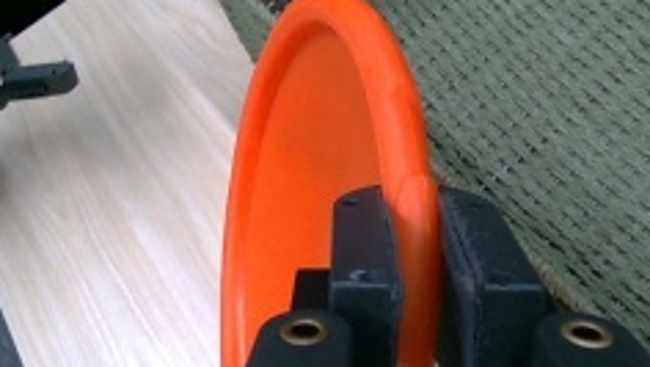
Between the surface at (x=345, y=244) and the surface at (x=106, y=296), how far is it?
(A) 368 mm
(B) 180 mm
(A)
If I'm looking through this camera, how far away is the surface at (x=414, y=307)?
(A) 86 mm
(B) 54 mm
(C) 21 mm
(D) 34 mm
(A)
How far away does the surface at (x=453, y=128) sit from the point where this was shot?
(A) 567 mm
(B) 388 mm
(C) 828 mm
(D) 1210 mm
(B)
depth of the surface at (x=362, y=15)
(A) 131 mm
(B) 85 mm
(A)
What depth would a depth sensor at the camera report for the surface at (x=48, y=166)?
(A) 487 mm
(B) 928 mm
(A)
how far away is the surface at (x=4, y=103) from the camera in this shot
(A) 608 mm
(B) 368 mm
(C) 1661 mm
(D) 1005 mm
(B)
